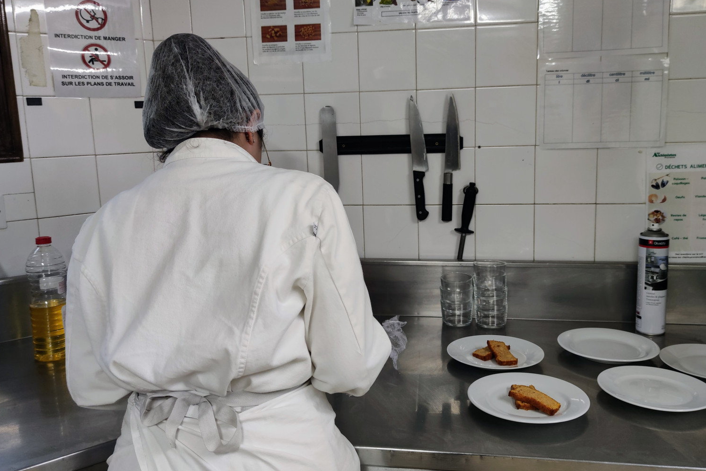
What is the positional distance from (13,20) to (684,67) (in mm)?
1758

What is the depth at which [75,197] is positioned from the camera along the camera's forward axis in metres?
1.56

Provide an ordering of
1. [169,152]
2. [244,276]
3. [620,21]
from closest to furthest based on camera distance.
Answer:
1. [244,276]
2. [169,152]
3. [620,21]

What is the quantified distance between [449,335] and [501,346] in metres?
0.21

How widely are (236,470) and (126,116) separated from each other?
1160 millimetres

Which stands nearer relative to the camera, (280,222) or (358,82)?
(280,222)

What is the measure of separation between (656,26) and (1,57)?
5.60ft

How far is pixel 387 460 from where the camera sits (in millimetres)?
975

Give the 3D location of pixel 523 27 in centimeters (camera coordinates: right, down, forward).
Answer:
(46, -56, 147)

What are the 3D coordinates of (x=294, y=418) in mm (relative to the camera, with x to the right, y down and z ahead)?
(-93, 289, 865)

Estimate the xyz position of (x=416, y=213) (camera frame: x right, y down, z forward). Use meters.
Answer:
(0.19, -0.07, 1.61)

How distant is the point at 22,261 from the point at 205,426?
1003 mm

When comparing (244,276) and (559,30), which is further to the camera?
(559,30)

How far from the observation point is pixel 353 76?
1.58 metres

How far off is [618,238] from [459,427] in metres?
0.81

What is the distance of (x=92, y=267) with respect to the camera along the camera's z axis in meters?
0.84

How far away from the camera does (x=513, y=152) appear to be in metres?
1.53

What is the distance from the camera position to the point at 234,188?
80 centimetres

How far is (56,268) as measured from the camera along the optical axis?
150 cm

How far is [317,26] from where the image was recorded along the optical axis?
5.17ft

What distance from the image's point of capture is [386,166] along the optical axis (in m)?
1.61

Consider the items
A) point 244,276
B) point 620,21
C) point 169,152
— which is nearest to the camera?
point 244,276
